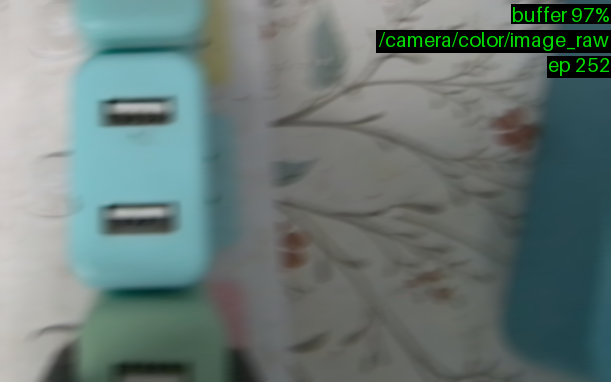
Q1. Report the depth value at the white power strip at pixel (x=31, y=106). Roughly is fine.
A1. Maybe 11 centimeters.

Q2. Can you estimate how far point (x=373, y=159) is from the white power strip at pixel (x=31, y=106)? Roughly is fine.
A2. I get 11 centimeters.

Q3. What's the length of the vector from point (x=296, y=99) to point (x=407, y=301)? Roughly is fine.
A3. Somewhere around 7 centimeters.

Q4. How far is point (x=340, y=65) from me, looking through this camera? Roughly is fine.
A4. Maybe 17 centimeters.

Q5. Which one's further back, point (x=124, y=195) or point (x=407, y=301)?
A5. Point (x=407, y=301) is more distant.

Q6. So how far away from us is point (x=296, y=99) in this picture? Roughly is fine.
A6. That's 17 centimeters.

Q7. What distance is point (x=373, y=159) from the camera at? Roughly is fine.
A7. 17 centimeters, roughly.

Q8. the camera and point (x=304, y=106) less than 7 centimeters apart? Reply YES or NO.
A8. NO

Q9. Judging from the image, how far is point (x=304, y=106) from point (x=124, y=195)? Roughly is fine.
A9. Approximately 10 centimeters.

